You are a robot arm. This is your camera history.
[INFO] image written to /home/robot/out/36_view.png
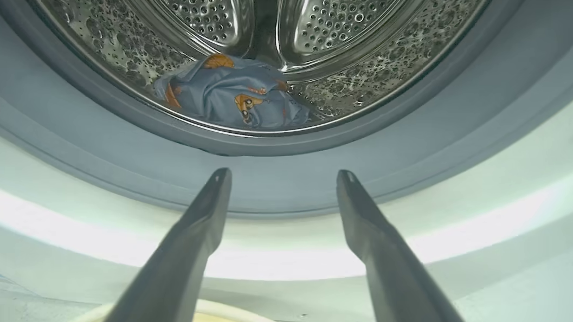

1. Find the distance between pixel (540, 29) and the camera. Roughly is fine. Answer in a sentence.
The distance from the camera to pixel (540, 29) comes out to 11 cm.
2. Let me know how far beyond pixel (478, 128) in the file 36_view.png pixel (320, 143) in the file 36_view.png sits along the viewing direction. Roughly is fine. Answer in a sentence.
The depth of pixel (320, 143) in the file 36_view.png minus the depth of pixel (478, 128) in the file 36_view.png comes out to 10 cm.
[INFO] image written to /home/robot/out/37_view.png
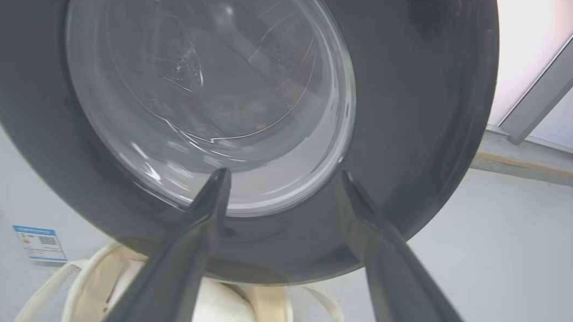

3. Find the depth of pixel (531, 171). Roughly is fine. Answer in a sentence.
The distance between the lens and pixel (531, 171) is 166 cm.
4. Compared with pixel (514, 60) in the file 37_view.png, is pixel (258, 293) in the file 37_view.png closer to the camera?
yes
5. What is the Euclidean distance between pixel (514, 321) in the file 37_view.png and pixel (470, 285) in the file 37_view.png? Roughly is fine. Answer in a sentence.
The real-world distance between pixel (514, 321) in the file 37_view.png and pixel (470, 285) in the file 37_view.png is approximately 16 cm.
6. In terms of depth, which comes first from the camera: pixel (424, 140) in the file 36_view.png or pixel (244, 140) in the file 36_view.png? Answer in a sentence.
Comparing pixel (424, 140) in the file 36_view.png and pixel (244, 140) in the file 36_view.png, the smaller distance from the camera belongs to pixel (424, 140) in the file 36_view.png.
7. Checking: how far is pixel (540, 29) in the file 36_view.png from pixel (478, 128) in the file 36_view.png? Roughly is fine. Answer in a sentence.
The real-world distance between pixel (540, 29) in the file 36_view.png and pixel (478, 128) in the file 36_view.png is approximately 5 cm.
